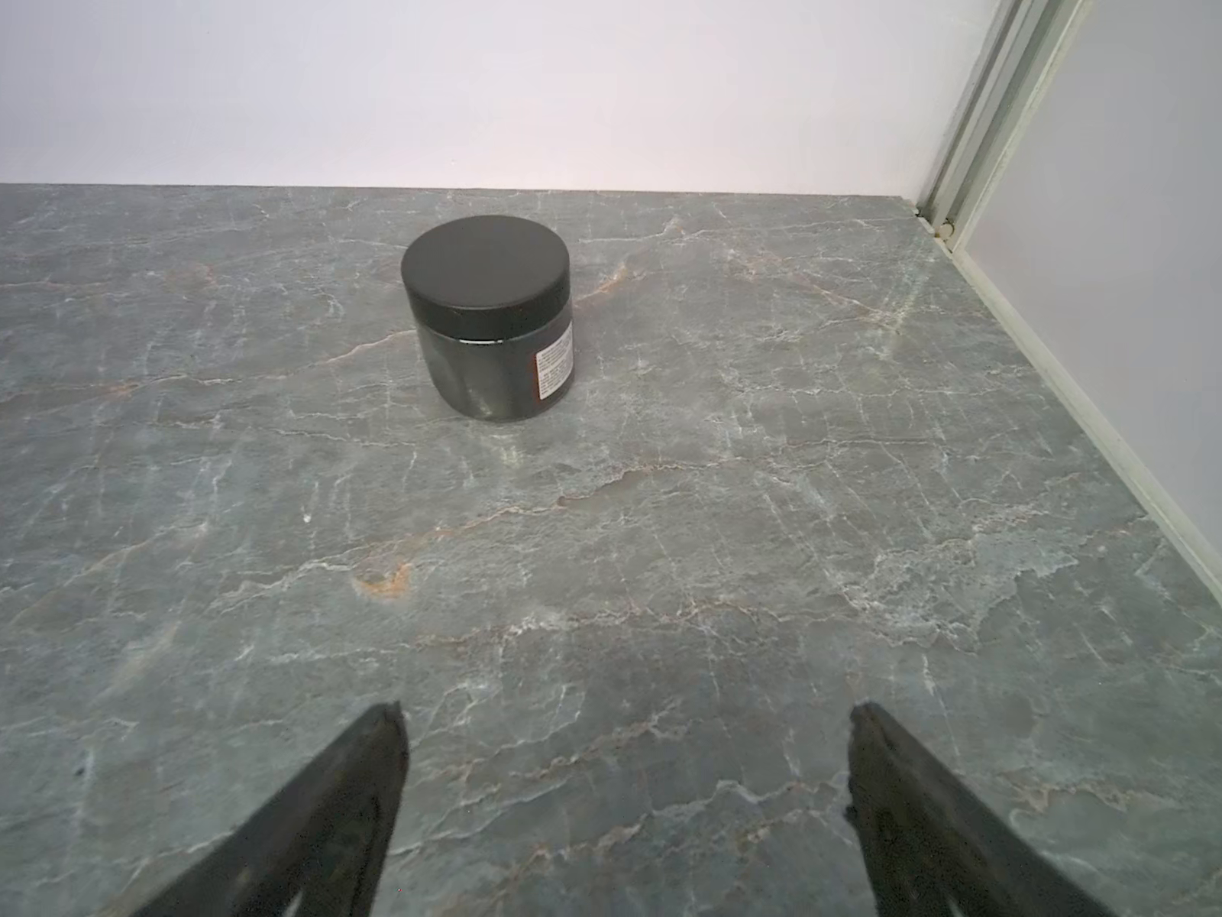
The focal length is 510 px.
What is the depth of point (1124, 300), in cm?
27.2
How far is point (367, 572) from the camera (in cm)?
19.1
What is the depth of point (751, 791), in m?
0.15
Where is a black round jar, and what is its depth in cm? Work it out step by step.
Pixel: (489, 318)
Edges: (415, 322), (572, 314)
Apparent size = √((572 - 415)² + (322 - 314)²) = 157 px
True size ≈ 6.3 cm
Distance from the camera = focal length × true size / apparent size = 510 × 6.3 / 157 = 20.5 cm
